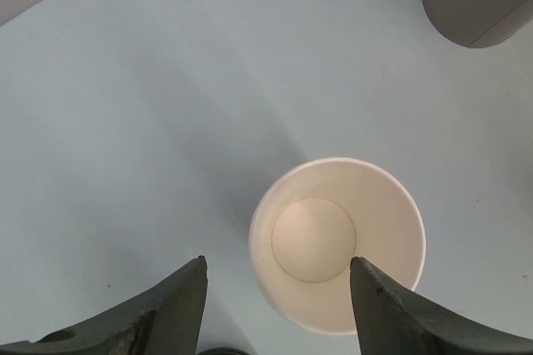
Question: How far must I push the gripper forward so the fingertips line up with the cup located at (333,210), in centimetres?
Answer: 9.7

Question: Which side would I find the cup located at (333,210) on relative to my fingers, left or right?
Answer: right

